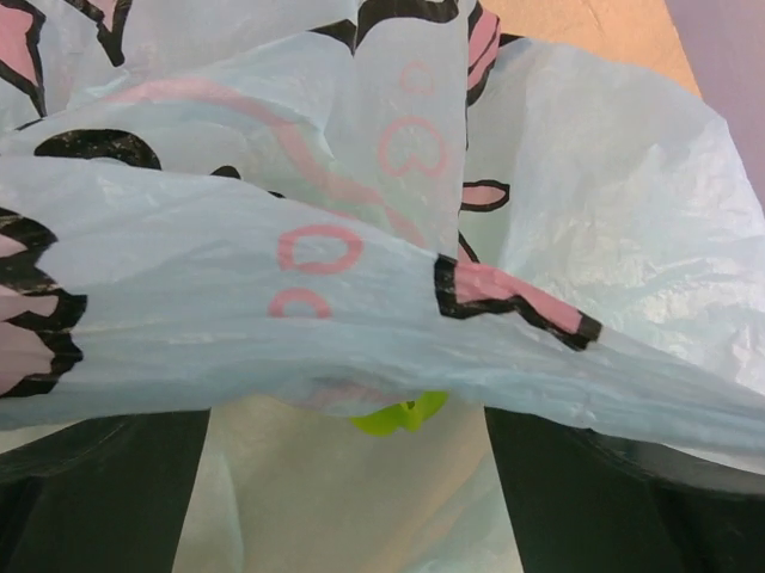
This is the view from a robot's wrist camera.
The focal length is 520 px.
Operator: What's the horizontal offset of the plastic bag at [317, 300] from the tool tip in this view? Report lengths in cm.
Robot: 0.4cm to the left
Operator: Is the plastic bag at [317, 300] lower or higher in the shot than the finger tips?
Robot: higher
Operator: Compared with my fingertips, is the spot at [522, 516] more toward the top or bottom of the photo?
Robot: bottom
